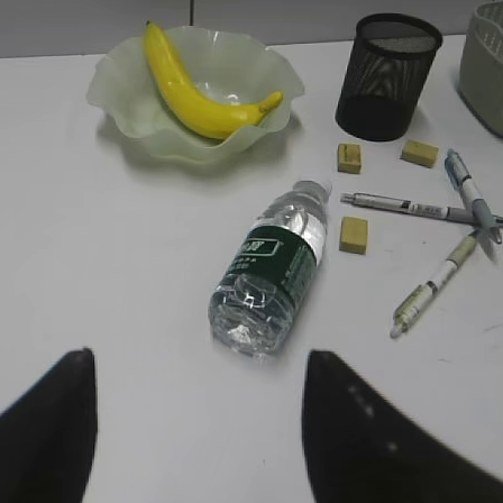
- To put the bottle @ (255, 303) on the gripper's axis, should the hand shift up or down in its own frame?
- down
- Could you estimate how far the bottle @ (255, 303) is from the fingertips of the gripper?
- 10.1 in
